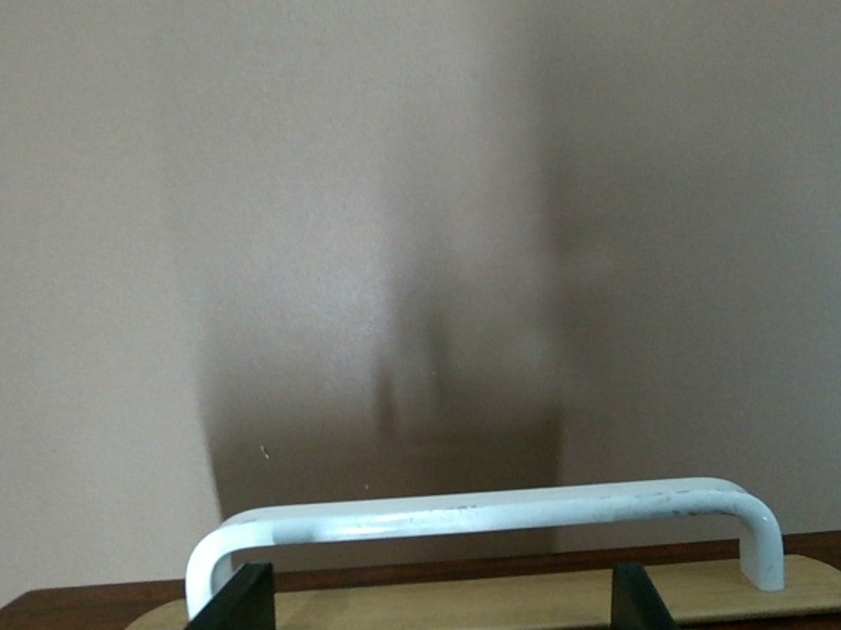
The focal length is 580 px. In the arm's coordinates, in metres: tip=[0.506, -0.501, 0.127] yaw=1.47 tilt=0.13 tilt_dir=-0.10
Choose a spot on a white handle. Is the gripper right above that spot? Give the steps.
White handle: at (476, 512)
Going straight down, the gripper lands at: (458, 425)
Error right in the image ≈ 0.010 m
Error up in the image ≈ 0.022 m (measured in the arm's xy plane; from this camera angle, the point appears below the landing spot)
Image right, in the arm's axes = (cos(yaw), sin(yaw)) = (cos(1.47), sin(1.47)) = (0.101, 0.995)
Image up, in the arm's axes = (-sin(yaw), cos(yaw)) = (-0.995, 0.101)
Move = error right × image right + error up × image up = 0.010 × (0.101, 0.995) + 0.022 × (-0.995, 0.101) = (-0.021, 0.012) m
Goal = tip + move = (0.506, -0.501) + (-0.021, 0.012) = (0.485, -0.489) m
Length of the move = √((-0.021)² + 0.012²) = 0.024 m
Lined up (within 0.02 m)? 0.024 ≥ 0.02, so no
